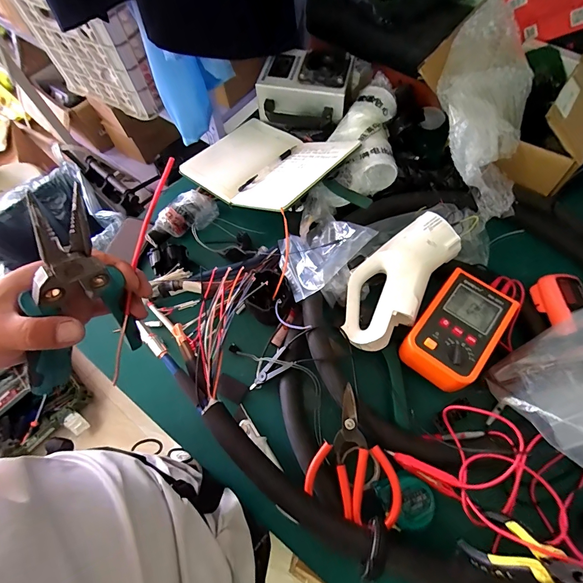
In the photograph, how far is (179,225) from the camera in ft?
2.094

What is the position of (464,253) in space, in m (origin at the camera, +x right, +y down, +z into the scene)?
(0.301, -0.067, 0.607)

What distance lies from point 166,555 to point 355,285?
403 mm

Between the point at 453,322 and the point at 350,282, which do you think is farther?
the point at 350,282

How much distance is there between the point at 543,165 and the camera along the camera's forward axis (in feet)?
1.884

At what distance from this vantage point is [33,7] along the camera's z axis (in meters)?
0.779

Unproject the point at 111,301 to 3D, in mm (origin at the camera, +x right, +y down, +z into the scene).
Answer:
(-149, 8, 289)

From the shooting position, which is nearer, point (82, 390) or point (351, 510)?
point (351, 510)

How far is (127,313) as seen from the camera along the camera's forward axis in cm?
30.1

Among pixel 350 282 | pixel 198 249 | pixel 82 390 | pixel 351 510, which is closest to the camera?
pixel 351 510

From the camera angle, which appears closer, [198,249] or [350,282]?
[350,282]

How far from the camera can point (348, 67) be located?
0.671 m

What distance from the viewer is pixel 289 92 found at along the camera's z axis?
2.237 ft

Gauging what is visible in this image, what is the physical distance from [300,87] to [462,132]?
322mm

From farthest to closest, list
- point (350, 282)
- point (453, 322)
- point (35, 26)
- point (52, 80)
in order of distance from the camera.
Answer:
point (52, 80) > point (35, 26) > point (350, 282) > point (453, 322)

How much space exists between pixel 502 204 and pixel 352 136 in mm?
283

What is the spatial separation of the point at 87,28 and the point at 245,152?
44.9 centimetres

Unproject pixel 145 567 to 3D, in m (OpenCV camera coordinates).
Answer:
(-0.116, 0.221, 0.280)

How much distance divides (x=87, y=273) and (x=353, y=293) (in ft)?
1.270

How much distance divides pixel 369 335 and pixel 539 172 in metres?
0.407

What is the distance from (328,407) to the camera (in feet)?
1.692

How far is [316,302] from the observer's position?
0.547 metres

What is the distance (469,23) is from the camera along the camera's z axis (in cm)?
59.7
